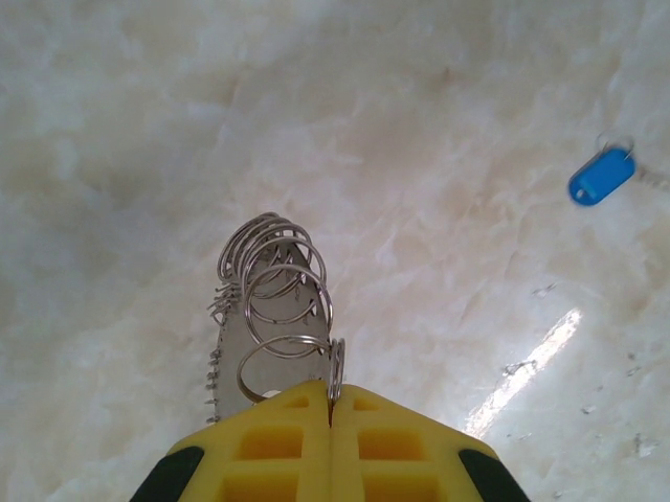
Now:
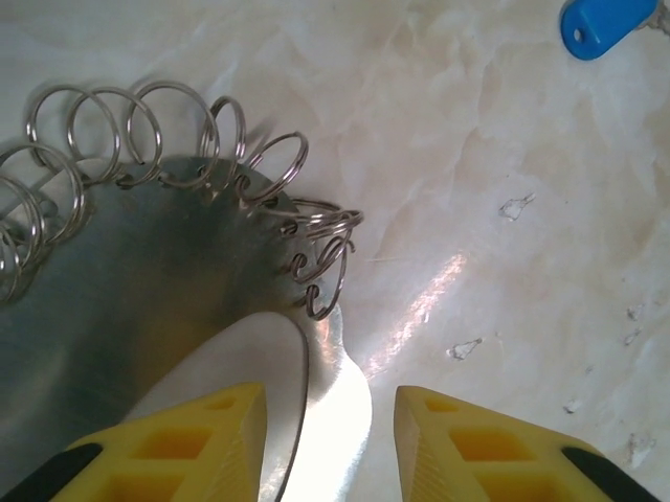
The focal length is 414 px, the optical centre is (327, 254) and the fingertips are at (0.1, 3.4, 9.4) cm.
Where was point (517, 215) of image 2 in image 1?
[544, 296]
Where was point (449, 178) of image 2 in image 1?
[501, 277]
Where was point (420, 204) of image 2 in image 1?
[485, 291]
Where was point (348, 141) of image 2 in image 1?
[446, 263]
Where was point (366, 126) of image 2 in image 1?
[455, 254]
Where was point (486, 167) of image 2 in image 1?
[523, 271]
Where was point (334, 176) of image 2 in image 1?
[440, 280]
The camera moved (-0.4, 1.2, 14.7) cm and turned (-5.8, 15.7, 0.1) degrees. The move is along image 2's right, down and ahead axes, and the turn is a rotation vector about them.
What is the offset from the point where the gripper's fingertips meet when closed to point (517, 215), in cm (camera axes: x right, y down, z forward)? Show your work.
Same point in image 1: (544, 296)
Lens distortion: small
Corrected for the turn = (544, 296) rotated by (5.8, -15.7, -0.1) degrees = (414, 251)
Shift in x = 414 - 517 = -103 px
Pixels from centre = 414 - 327 = 87 px
Depth = (focal length * move right - pixels from centre * move ahead) / shift = (414 * (-0.4) - 87 * 14.7) / (-103) = (-165.6 - 1278.9) / (-103) = -1444.5 / (-103) = 14.0 cm
Right of the camera = (x - centre x) * depth / focal length = (517 - 327) * 14.0 / 414 = 6.4 cm
Down from the camera = (y - centre y) * depth / focal length = (215 - 254) * 14.0 / 414 = -1.3 cm
Offset = (right, down, depth) - fingertips = (6.4, -1.3, 14.0) - (0.1, 3.4, 9.4) = (6.3, -4.7, 4.6) cm
Between the fingers? no
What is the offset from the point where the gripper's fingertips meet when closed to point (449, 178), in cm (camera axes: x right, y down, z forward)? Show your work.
Same point in image 1: (501, 277)
Lens distortion: small
Corrected for the turn = (501, 277) rotated by (5.8, -15.7, -0.1) degrees = (378, 234)
Shift in x = 378 - 449 = -71 px
Pixels from centre = 378 - 327 = 51 px
Depth = (focal length * move right - pixels from centre * move ahead) / shift = (414 * (-0.4) - 51 * 14.7) / (-71) = (-165.6 - 749.7) / (-71) = -915.3 / (-71) = 12.9 cm
Right of the camera = (x - centre x) * depth / focal length = (449 - 327) * 12.9 / 414 = 3.8 cm
Down from the camera = (y - centre y) * depth / focal length = (178 - 254) * 12.9 / 414 = -2.4 cm
Offset = (right, down, depth) - fingertips = (3.8, -2.4, 12.9) - (0.1, 3.4, 9.4) = (3.7, -5.8, 3.5) cm
Between the fingers? no
